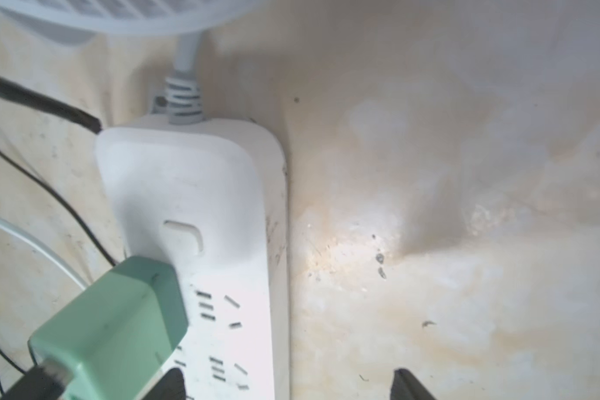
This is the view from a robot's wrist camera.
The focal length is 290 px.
Depth aside, aligning with the white power strip near (194, 182) needs a move of 3 cm to the left and 5 cm up.
Only counting the approach direction, the white power strip near (194, 182) is forward of the fingertip plane by 3 cm.
The sideways and vertical offset from the gripper's axis to the green adapter is 6 cm to the left and 1 cm up.
